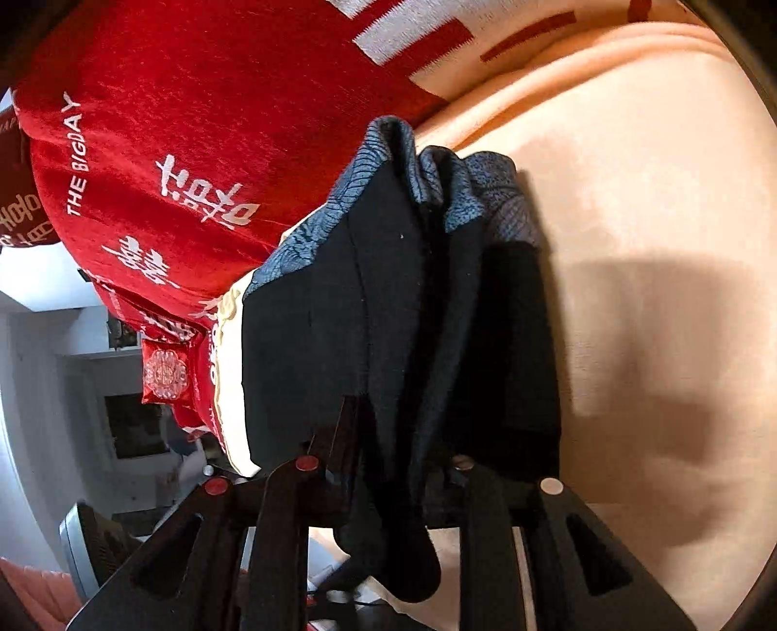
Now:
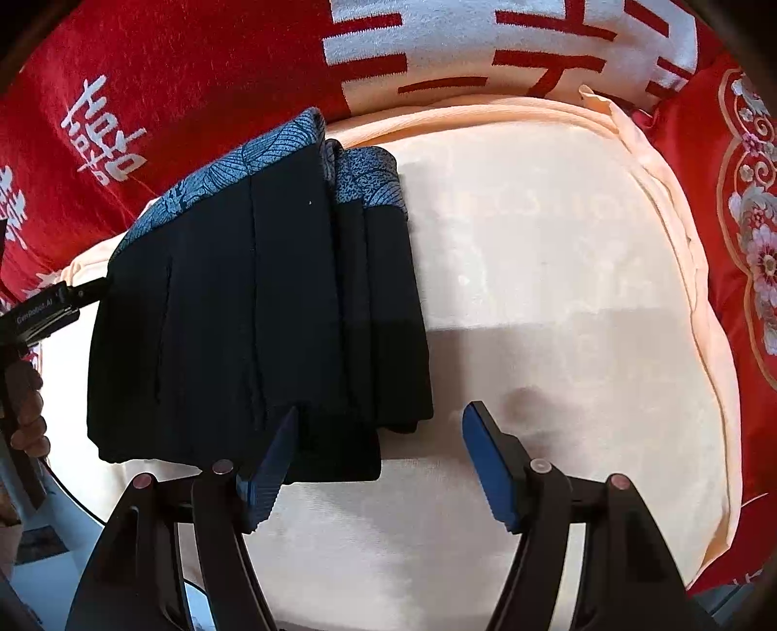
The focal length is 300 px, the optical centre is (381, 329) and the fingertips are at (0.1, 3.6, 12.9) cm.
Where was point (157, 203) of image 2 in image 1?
[284, 246]
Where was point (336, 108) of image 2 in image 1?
[420, 106]
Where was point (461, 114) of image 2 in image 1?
[567, 69]
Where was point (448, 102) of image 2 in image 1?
[546, 56]
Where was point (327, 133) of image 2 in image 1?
[419, 138]
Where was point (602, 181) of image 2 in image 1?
out of view
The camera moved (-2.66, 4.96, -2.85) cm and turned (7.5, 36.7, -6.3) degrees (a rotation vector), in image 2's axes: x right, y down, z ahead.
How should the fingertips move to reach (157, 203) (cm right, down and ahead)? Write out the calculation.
Same point in image 1: (284, 246)
Lens distortion: too large to triangulate
Estimated depth: about 16.5 cm
Right of the camera: about -17.1 cm
Down from the camera: about -9.6 cm
From the fingertips = (right, down, depth) - fingertips = (-17.1, -9.6, 16.5) - (0.1, 3.6, 12.9) = (-17.2, -13.2, 3.6) cm
Between the fingers? no
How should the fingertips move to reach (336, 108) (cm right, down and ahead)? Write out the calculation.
Same point in image 1: (420, 106)
Lens distortion: too large to triangulate
Estimated depth: about 19.8 cm
Right of the camera: about -3.8 cm
Down from the camera: about -18.4 cm
From the fingertips = (right, down, depth) - fingertips = (-3.8, -18.4, 19.8) - (0.1, 3.6, 12.9) = (-3.9, -22.0, 6.9) cm
Between the fingers? no
